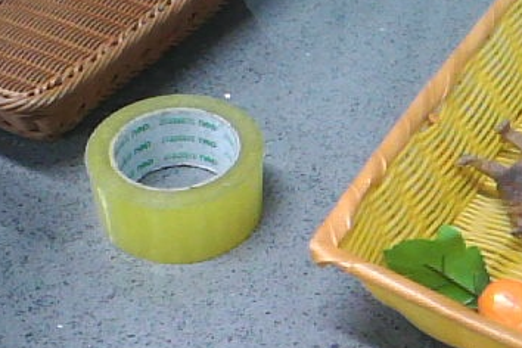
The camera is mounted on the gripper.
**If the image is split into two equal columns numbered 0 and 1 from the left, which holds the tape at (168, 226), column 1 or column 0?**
column 0

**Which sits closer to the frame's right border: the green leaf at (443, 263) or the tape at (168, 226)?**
the green leaf

